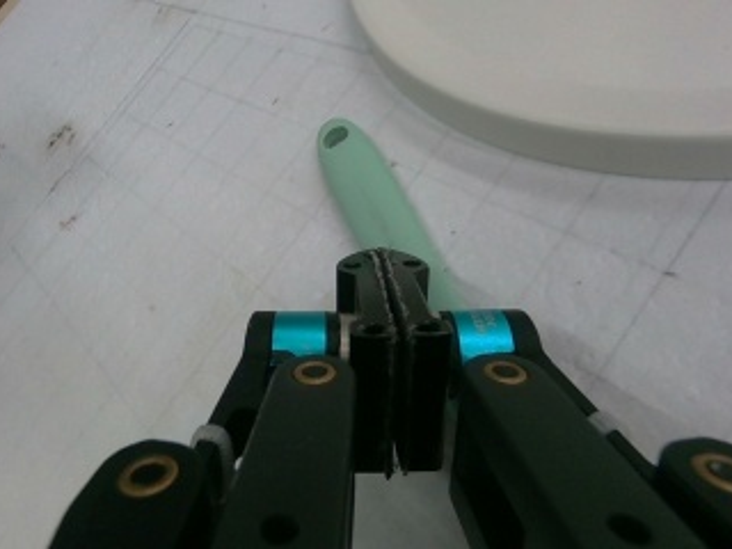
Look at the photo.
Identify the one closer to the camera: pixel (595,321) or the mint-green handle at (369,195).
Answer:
That would be pixel (595,321).
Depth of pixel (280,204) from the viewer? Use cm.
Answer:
14.2 cm, roughly.
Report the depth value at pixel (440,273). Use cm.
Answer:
Maybe 11.1 cm.
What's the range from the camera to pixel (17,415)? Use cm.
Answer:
Maybe 14.8 cm.
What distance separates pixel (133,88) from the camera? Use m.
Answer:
It's 0.203 m away.
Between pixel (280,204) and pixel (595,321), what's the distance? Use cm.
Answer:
Just about 8.6 cm.
